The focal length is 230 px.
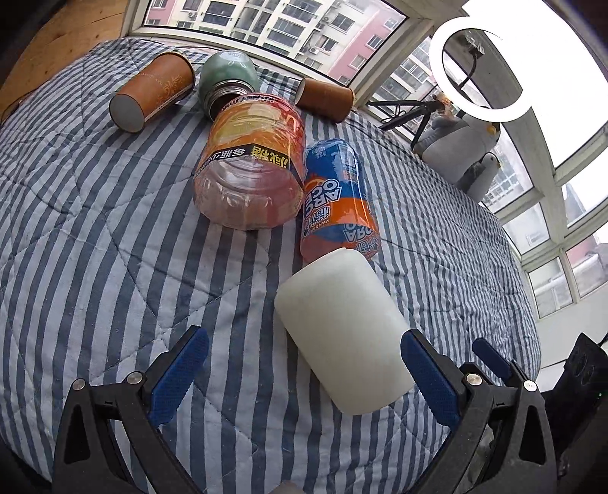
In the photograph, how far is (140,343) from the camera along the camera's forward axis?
115mm

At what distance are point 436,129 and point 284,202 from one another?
61.9 cm

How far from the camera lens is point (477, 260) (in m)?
0.453

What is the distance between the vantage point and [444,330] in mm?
278

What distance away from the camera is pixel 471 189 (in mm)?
611

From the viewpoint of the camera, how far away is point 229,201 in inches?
6.13

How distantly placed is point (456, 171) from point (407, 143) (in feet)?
0.552

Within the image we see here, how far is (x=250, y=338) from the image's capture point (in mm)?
155

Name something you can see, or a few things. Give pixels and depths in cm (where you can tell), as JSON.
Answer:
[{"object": "orange-labelled bottle", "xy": [250, 167], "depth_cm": 13.0}, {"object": "striped bedspread", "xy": [95, 247]}, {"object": "green flask", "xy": [227, 76], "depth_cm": 18.5}, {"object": "white plastic cup", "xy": [342, 334], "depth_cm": 12.9}]

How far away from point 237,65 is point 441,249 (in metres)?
0.413

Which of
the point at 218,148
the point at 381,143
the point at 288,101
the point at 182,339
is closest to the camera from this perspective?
the point at 182,339

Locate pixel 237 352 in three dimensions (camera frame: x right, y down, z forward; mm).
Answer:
(-46, 63, 146)

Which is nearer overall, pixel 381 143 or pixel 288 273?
pixel 288 273

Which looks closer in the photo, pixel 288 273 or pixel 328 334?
pixel 328 334

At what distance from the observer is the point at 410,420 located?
185 millimetres

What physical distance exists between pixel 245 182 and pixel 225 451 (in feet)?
0.590

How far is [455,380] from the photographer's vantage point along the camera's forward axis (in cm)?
6.4

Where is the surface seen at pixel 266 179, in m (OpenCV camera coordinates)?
(-0.024, -0.050, 0.139)
